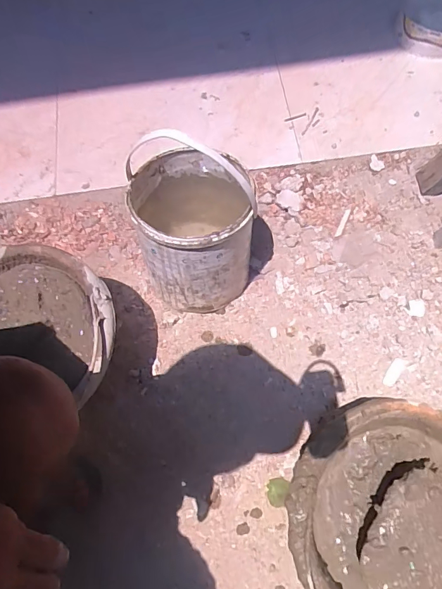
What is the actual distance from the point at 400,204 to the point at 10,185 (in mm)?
754

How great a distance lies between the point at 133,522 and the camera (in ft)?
1.876

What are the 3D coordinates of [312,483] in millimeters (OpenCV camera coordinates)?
(98, 202, 442)

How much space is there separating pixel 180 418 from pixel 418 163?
650mm

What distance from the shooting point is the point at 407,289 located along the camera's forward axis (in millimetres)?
698

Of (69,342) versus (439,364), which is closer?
(69,342)

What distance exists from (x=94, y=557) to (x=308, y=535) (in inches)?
12.10

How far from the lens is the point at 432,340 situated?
2.163 feet

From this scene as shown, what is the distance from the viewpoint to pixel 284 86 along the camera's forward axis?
0.852 metres

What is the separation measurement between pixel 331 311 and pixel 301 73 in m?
0.521

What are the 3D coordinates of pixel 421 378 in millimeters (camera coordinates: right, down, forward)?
(308, 129, 637)

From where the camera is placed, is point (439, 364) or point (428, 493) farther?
point (439, 364)

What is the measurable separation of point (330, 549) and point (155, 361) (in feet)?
1.132

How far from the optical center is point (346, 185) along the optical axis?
79.9 cm

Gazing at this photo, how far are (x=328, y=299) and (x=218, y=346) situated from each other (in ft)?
0.669

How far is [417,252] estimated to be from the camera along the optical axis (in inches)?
29.21

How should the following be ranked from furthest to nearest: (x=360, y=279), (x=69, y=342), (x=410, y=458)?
(x=360, y=279) → (x=69, y=342) → (x=410, y=458)

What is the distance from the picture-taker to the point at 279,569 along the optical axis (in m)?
0.551

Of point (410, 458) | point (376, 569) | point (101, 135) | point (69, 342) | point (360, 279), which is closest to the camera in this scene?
point (376, 569)

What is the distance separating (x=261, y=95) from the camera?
85.3 centimetres

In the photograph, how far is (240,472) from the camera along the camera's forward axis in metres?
0.592

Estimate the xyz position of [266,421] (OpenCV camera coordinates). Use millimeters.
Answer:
(68, 189, 618)

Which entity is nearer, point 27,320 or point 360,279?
point 27,320
